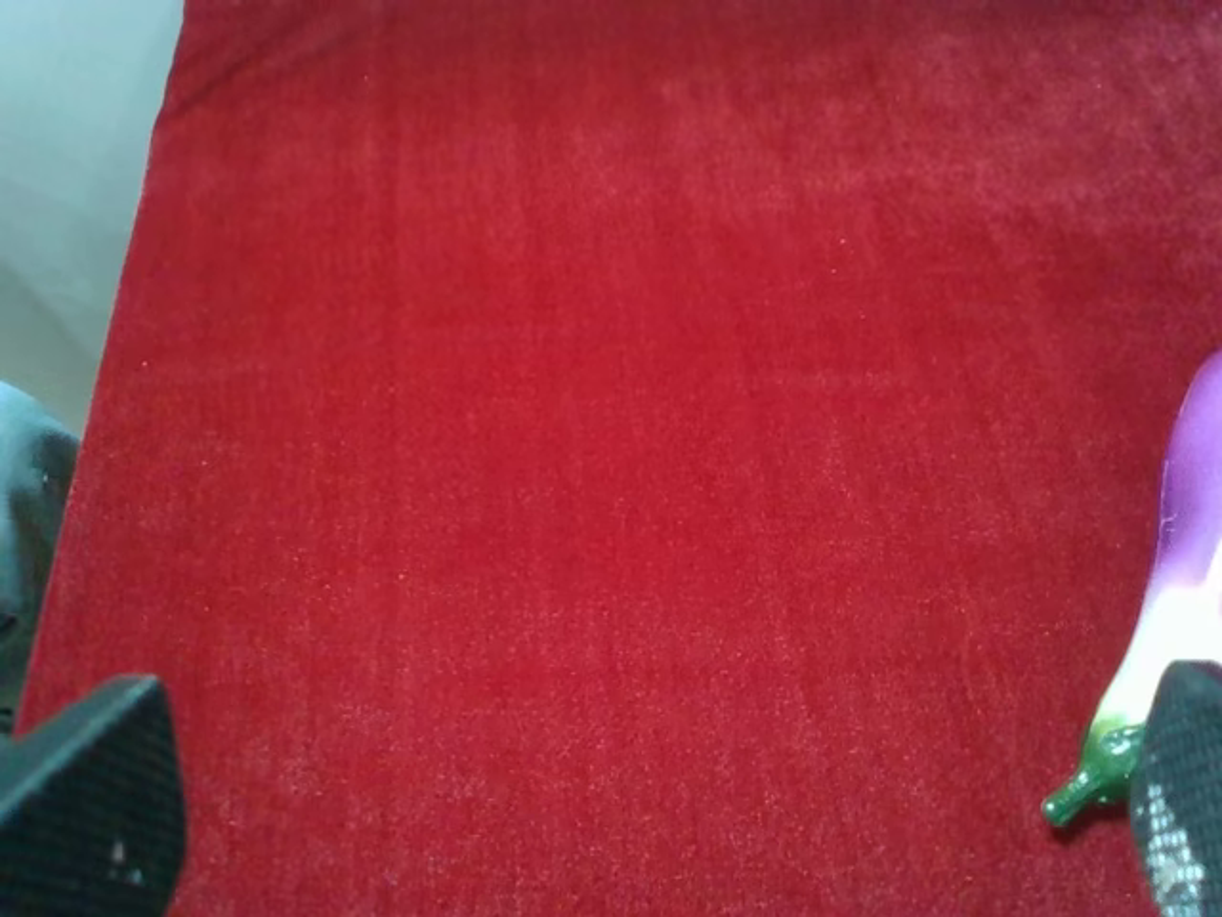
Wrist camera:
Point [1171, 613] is 2.8 cm above the table.
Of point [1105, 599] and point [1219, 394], point [1219, 394] is higher.
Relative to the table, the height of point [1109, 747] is 1.9 cm.
